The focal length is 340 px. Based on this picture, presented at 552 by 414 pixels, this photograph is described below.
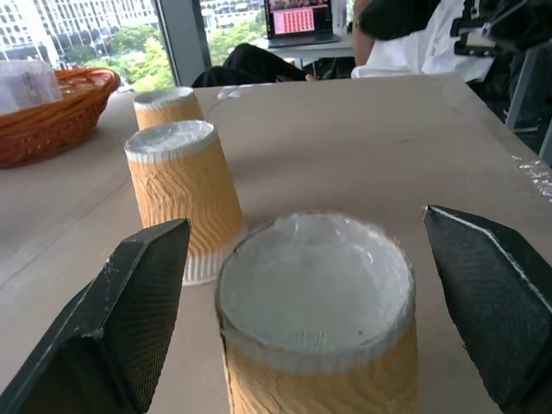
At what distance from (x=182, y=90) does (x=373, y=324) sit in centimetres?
29.1

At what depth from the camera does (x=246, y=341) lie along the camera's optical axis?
7.5cm

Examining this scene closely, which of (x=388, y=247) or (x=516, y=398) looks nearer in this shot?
(x=516, y=398)

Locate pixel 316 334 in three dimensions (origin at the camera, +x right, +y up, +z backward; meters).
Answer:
(0.009, -0.027, -0.074)

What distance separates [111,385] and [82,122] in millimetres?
459

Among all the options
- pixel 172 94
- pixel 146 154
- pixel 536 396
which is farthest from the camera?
pixel 172 94

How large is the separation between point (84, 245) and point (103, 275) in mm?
228

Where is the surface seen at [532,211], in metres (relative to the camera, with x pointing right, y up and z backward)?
(0.176, -0.001, -0.229)

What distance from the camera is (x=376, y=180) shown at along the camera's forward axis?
29.0cm

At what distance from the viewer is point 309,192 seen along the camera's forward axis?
28.4cm

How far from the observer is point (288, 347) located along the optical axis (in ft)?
0.24

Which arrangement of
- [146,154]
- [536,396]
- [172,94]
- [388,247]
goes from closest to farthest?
[536,396]
[388,247]
[146,154]
[172,94]

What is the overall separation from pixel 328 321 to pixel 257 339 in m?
0.02

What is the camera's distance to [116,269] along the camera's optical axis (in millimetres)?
66

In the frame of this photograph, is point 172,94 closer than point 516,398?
No

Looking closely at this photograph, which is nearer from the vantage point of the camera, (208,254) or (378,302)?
(378,302)

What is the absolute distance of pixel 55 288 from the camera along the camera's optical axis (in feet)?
0.73

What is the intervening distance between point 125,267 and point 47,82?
1.736ft

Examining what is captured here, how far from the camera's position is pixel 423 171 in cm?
29.4

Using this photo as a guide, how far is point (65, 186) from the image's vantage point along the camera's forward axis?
357mm

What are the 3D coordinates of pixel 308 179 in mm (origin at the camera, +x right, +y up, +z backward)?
(29, 26, -304)

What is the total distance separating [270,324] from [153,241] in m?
0.03

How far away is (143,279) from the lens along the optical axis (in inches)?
2.72
